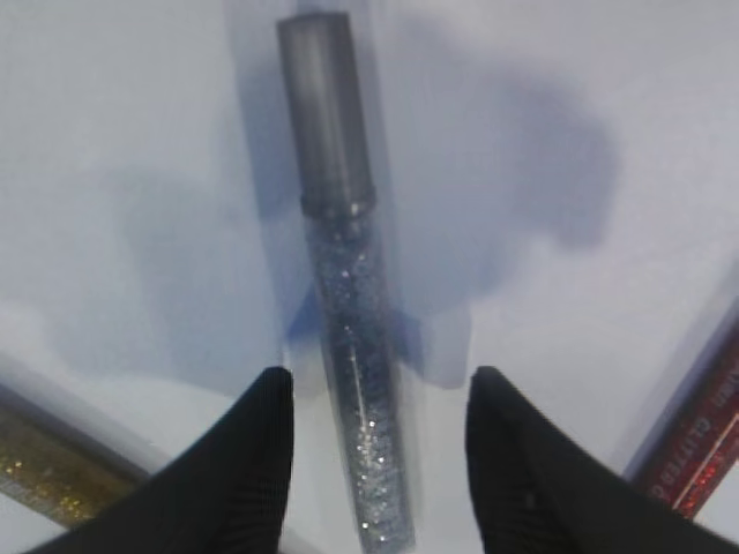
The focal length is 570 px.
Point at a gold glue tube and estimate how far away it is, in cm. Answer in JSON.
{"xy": [40, 468], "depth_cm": 11.7}
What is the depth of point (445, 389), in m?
0.13
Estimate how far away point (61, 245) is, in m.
0.11
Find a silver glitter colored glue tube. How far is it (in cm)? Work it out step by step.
Pixel: (337, 242)
Edge pixels: (316, 289), (383, 279)
Apparent size = sqrt((383 - 316)**2 + (289 - 279)**2) = 68 px
Physical size ~ 1.3 cm
Distance from the camera = focal length * physical size / apparent size = 570 * 1.3 / 68 = 10.9 cm
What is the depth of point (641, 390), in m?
0.14
